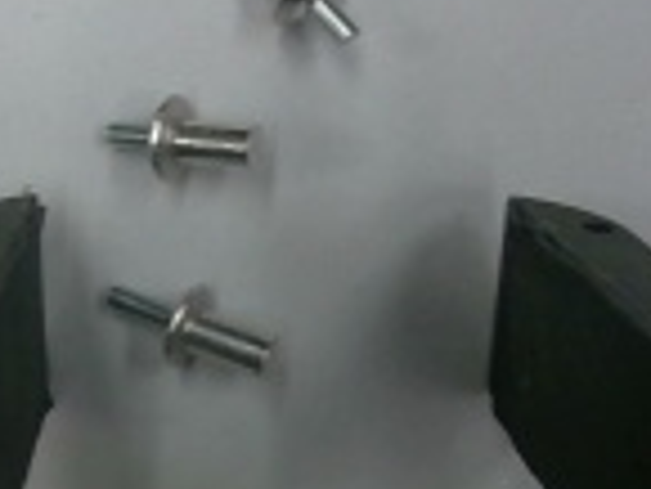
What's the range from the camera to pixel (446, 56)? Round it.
Approximately 4 in.
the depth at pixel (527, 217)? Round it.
Approximately 4 in.
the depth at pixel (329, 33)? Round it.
Approximately 4 in.
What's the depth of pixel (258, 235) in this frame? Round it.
Approximately 4 in.
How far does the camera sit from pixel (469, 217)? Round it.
Approximately 4 in.
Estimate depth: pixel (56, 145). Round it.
Approximately 4 in.
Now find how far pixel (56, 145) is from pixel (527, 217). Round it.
Approximately 2 in.
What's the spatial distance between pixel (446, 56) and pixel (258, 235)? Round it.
Approximately 1 in.
